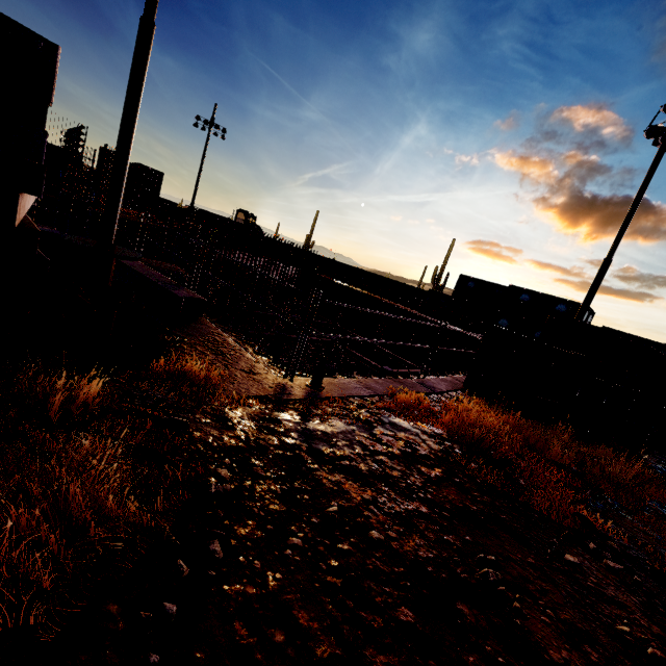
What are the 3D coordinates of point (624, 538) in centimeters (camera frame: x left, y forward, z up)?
(-317, 362, -223)

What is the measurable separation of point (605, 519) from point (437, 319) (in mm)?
28623

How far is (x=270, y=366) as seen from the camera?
5.31 m

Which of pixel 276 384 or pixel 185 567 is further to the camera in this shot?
pixel 276 384

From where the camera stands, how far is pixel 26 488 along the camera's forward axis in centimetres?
186

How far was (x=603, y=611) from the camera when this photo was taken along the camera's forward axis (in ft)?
8.43

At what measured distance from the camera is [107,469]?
6.99 feet

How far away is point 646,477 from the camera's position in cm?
610

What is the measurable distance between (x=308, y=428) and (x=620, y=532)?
3.59m

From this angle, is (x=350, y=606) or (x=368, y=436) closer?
(x=350, y=606)

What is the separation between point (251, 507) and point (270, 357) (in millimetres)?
3420

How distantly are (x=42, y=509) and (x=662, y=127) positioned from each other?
1965 centimetres

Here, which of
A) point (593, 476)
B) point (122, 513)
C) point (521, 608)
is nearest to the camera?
point (122, 513)

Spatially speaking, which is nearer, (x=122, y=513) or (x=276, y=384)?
(x=122, y=513)

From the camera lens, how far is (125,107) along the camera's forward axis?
26.8ft

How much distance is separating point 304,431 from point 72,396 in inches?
81.7

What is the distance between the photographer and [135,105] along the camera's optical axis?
823cm

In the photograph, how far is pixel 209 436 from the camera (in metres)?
2.90

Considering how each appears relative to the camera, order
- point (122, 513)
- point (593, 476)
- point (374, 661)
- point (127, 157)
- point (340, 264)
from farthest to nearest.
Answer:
point (340, 264)
point (127, 157)
point (593, 476)
point (122, 513)
point (374, 661)

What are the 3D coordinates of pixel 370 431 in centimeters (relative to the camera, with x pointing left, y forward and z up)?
(-48, 422, -125)

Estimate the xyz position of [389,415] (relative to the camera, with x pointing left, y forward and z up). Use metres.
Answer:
(-0.82, 4.82, -1.20)

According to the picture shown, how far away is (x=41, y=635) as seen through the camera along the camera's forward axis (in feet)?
4.36

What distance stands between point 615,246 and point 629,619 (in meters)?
16.2
